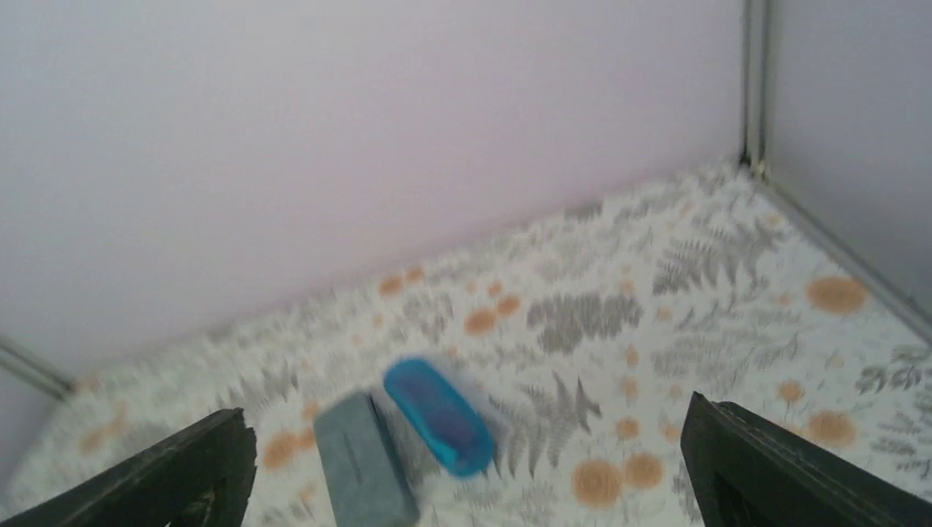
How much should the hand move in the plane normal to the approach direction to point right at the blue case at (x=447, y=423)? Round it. 3 centimeters to the left, 26 centimeters down.
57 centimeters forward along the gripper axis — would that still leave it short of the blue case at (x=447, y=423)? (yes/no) No.
